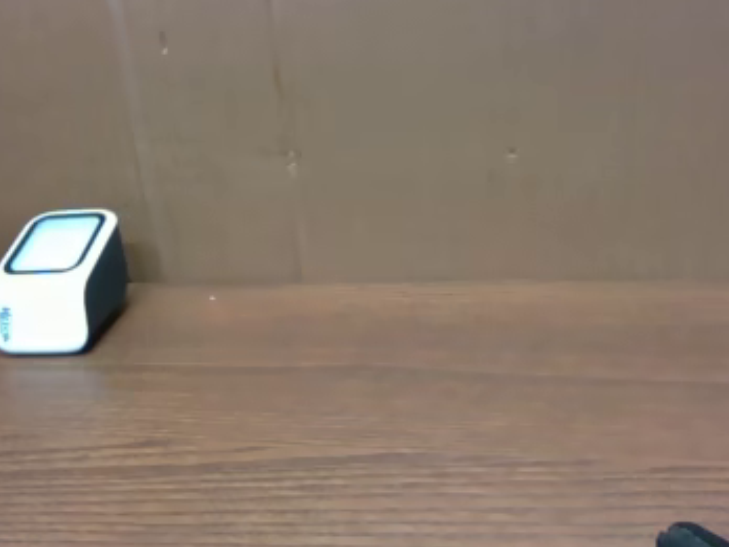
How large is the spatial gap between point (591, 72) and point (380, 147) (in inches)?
7.10

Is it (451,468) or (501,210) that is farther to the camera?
(501,210)

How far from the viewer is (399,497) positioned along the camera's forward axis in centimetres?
36.8

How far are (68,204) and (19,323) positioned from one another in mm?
177

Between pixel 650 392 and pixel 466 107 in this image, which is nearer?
pixel 650 392

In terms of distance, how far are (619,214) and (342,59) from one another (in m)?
0.270

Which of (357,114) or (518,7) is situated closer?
(518,7)

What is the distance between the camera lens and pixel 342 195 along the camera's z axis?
0.627 metres

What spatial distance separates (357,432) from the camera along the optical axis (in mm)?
427

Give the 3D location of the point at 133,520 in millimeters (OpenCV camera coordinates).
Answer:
(-128, 137, 363)

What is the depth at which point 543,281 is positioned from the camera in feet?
2.036

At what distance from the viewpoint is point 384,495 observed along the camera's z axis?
37.1 cm

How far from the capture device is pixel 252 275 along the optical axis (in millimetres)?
673

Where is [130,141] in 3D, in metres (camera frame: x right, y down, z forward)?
(-0.221, -0.125, 0.637)

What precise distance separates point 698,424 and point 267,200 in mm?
402

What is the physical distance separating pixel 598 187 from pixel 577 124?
0.057 m

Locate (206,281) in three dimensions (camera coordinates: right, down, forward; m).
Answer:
(-0.160, 0.009, 0.681)

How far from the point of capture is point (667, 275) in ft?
2.005

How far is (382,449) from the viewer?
1.342 feet

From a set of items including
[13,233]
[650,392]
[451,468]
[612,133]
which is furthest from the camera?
[13,233]

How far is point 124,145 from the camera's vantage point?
2.100 ft

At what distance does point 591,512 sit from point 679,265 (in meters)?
0.328

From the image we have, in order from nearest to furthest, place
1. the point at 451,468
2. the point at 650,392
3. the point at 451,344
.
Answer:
the point at 451,468
the point at 650,392
the point at 451,344
